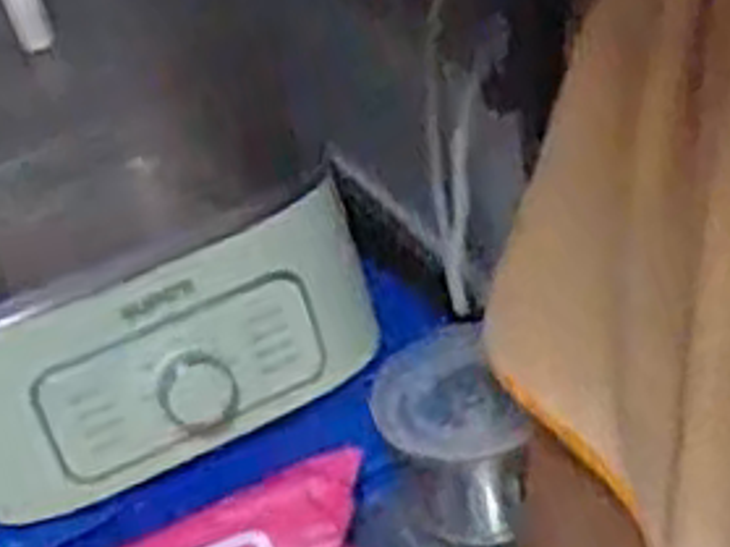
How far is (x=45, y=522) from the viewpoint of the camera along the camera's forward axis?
0.753 metres

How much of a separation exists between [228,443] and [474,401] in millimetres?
126

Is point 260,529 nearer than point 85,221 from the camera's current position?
Yes

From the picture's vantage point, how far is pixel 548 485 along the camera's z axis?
783 mm

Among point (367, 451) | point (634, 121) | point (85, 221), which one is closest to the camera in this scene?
point (634, 121)

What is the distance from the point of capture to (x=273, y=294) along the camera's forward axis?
74.8 centimetres

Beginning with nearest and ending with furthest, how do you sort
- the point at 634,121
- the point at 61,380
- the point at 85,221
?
the point at 634,121
the point at 61,380
the point at 85,221

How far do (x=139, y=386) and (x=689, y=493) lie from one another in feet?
0.916

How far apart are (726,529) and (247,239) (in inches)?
11.02

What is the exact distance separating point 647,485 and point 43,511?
0.322 meters

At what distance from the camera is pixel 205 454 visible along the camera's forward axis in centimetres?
76.1

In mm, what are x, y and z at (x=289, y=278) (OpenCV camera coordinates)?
(-37, 3, 750)

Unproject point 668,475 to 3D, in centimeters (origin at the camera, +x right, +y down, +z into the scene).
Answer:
(11.8, 7.9, 57.7)

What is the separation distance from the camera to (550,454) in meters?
0.777

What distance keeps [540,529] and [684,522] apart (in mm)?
218

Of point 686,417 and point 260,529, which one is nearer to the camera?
point 686,417

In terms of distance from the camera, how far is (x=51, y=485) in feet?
2.497

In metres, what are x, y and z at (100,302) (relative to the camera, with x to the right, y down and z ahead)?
(-0.120, 0.014, 0.704)

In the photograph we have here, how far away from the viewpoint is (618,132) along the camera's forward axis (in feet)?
1.846

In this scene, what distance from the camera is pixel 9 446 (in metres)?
0.763

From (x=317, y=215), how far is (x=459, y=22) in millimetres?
178

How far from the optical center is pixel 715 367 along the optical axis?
1.732ft

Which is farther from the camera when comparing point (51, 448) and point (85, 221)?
point (85, 221)
